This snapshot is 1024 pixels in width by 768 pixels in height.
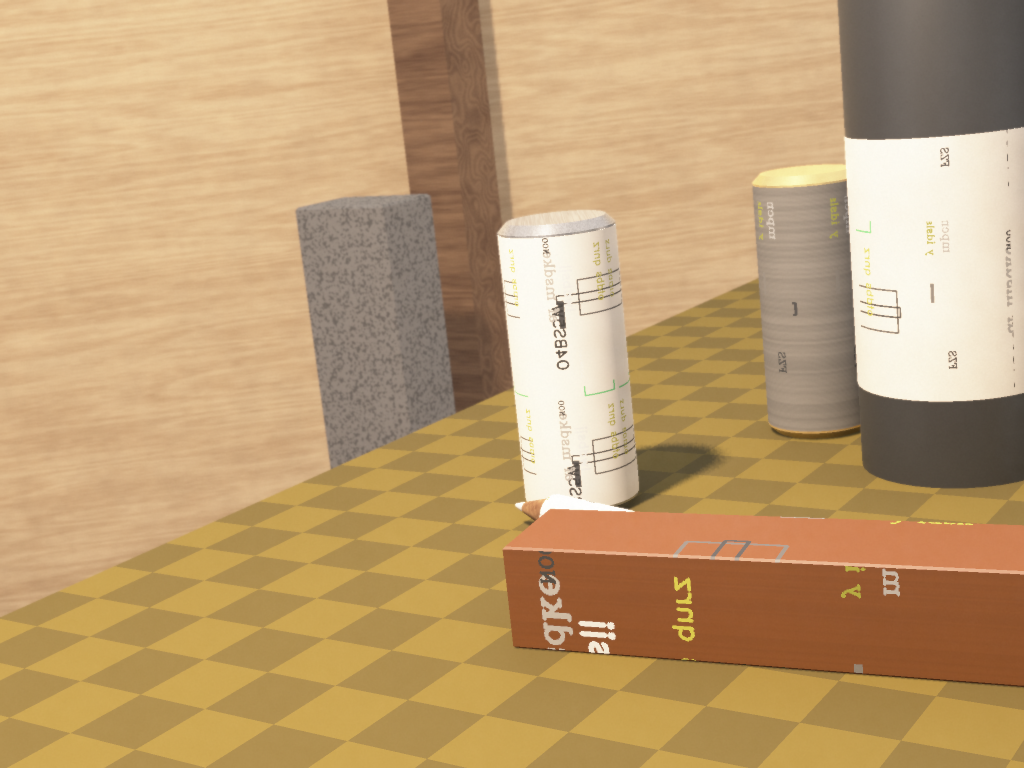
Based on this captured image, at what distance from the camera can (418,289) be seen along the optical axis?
238.5 cm

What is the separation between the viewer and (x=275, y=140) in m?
3.100

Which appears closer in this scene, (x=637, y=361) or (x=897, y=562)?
(x=897, y=562)

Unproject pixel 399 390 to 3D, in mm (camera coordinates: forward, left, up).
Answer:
(2376, 178, -10)

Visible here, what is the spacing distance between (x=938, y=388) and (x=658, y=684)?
0.231 m

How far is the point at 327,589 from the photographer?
625mm

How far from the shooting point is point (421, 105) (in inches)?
113.71

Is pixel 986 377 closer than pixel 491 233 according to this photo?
Yes

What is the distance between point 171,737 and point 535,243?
0.866 feet

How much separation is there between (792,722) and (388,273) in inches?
74.99

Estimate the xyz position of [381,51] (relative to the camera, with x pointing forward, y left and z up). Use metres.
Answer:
(3.087, 0.268, 0.682)

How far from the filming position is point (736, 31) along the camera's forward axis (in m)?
3.163

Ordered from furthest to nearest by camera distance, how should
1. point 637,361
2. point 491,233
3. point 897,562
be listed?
1. point 491,233
2. point 637,361
3. point 897,562

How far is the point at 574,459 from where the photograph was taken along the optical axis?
2.203ft

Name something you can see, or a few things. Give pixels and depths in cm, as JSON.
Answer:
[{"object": "can", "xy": [569, 356], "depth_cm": 66.1}]

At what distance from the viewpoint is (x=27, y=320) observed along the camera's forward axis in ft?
10.231

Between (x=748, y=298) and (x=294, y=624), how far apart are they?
64.9 cm

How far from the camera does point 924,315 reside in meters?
0.654
